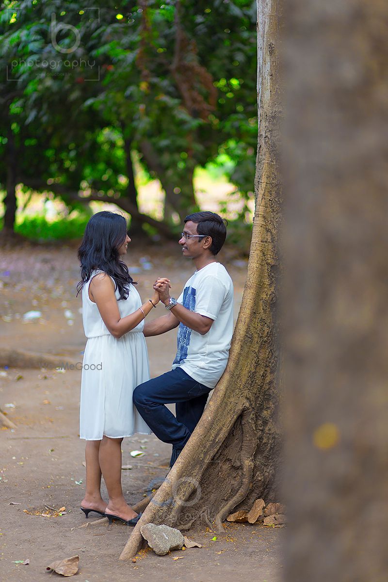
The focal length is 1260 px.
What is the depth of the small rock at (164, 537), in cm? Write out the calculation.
Edge pixels: (142, 537), (184, 537)
Physical size ≈ 22.1 cm
Size in the image = 184 - 142 = 42 px
Distance = focal length * physical size / size in the image = 1260 * 22.1 / 42 = 663.0 cm
